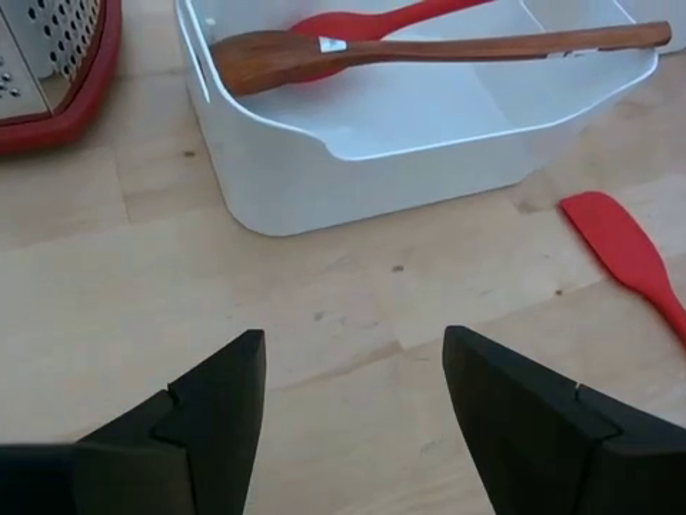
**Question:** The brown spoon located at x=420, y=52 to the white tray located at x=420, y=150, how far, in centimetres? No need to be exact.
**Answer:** ~7cm

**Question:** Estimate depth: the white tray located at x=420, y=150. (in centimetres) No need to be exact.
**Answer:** ~19cm

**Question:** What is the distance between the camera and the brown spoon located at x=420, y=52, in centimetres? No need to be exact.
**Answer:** ~22cm

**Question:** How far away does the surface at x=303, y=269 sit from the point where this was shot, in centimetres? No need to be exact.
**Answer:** ~21cm

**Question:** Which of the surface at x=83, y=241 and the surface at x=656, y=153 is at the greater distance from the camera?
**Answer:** the surface at x=656, y=153

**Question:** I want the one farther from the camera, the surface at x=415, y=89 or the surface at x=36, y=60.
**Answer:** the surface at x=415, y=89

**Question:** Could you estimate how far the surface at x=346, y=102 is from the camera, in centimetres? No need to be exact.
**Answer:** ~27cm

